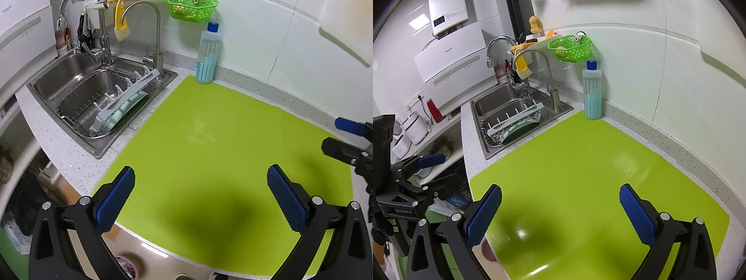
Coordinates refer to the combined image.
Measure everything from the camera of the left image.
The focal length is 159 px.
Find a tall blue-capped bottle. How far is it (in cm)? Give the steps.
Location: (209, 53)
Edge pixels: (198, 51), (218, 55)
Apparent size = sqrt((218 - 198)^2 + (55 - 51)^2) = 20 px
True size ≈ 6.2 cm
Distance from the camera = focal length * true size / apparent size = 159 * 6.2 / 20 = 49.3 cm
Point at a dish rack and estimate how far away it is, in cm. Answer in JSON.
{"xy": [122, 99], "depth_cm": 31.8}
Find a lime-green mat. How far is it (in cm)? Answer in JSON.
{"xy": [215, 151], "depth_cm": 36.5}
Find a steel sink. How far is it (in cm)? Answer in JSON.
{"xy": [70, 69], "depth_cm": 66.3}
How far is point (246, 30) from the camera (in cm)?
41.5
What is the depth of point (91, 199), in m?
0.065
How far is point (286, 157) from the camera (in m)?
0.377
